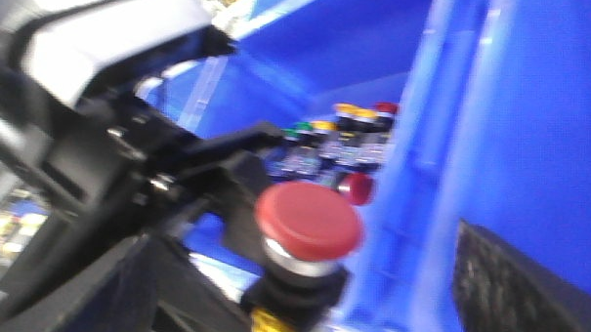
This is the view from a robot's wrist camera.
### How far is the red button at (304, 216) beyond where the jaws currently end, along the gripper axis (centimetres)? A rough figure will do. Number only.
4

